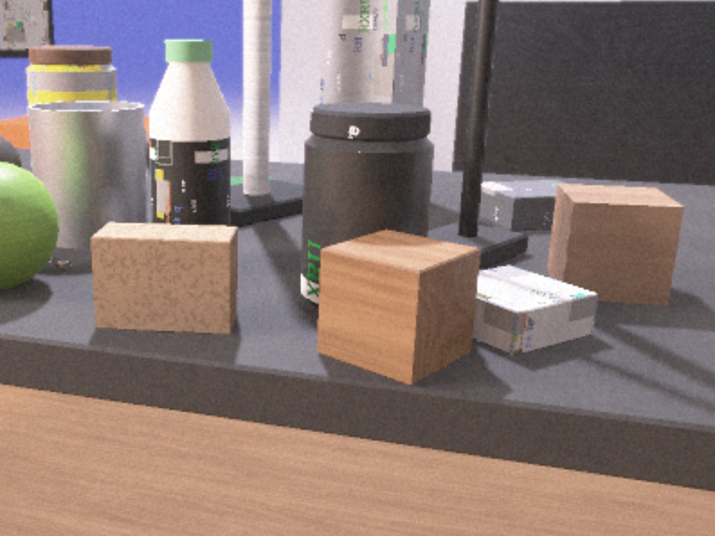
front-most of the box located at (164, 277), the surface at (447, 520): The box located at (164, 277)
viewer distance to the bottle located at (190, 141): 48.8 cm
the mug located at (90, 164) range from camera: 55.1 cm
the cube located at (397, 303) depth value: 36.7 cm
depth of the surface at (289, 317): 45.1 cm
viewer distance to the surface at (402, 223): 44.1 cm
real distance the box located at (164, 277) to the mug located at (90, 164): 18.5 cm
